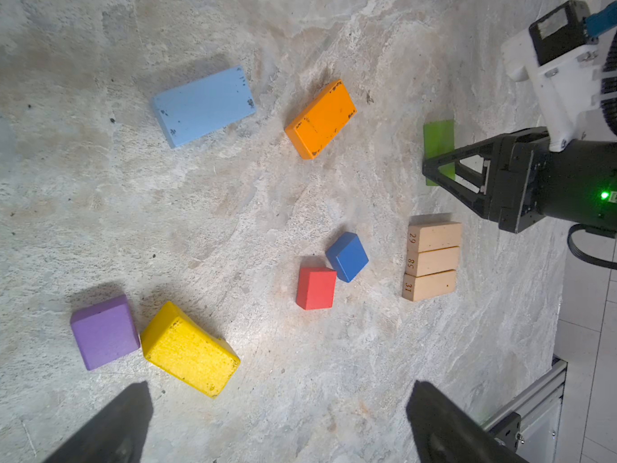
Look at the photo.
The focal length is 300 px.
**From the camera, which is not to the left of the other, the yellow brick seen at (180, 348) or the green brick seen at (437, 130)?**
The green brick

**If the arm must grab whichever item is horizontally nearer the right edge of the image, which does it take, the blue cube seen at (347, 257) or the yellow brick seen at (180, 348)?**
The blue cube

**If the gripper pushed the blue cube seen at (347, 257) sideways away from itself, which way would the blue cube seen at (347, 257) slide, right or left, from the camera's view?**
Right

